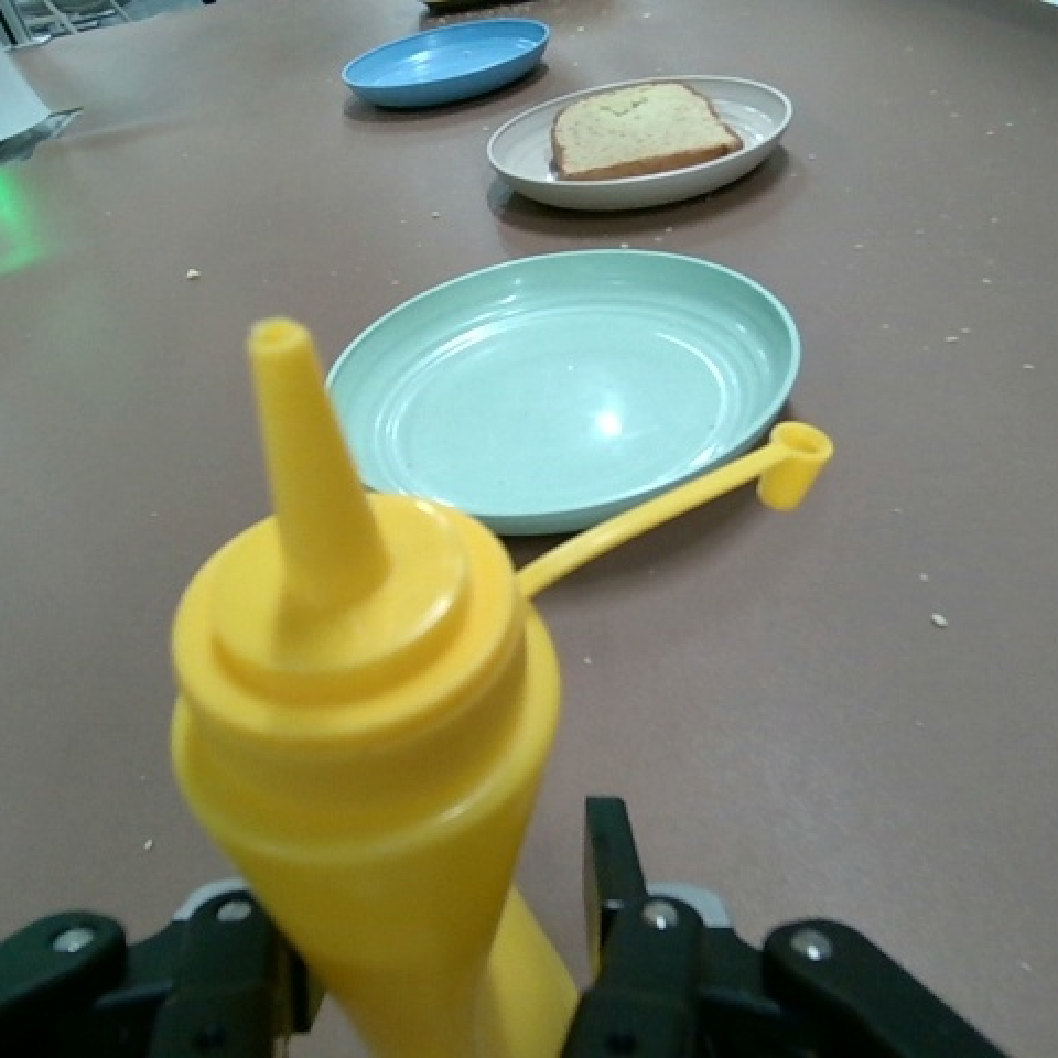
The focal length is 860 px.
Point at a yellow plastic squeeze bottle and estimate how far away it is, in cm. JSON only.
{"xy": [364, 721], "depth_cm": 7.6}
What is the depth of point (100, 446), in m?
0.413
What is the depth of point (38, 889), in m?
0.240
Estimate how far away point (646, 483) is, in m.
0.318
